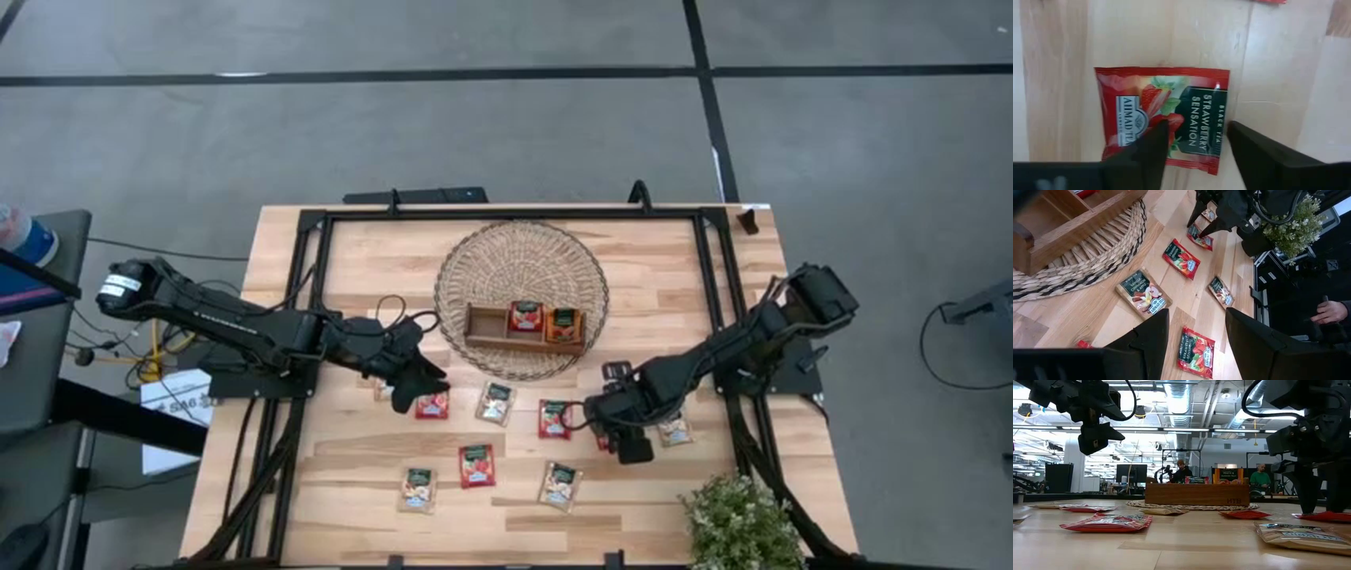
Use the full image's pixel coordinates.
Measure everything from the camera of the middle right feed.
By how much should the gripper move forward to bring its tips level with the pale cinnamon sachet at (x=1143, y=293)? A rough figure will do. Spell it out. Fourteen centimetres.
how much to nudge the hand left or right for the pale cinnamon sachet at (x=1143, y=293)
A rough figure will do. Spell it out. Left by seven centimetres.
